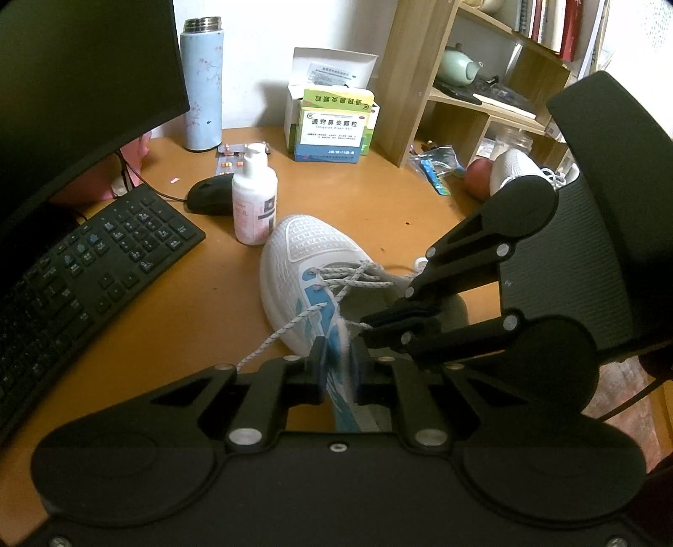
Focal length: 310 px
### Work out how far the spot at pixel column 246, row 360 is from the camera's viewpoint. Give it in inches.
~9.7 inches.

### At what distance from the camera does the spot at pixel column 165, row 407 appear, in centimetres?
~6.5 centimetres.

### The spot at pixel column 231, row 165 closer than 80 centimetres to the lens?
Yes.

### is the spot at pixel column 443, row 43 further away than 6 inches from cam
Yes.

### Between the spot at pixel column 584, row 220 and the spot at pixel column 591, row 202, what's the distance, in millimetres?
~9 millimetres.

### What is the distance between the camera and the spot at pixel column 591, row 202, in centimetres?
~10.2 centimetres.

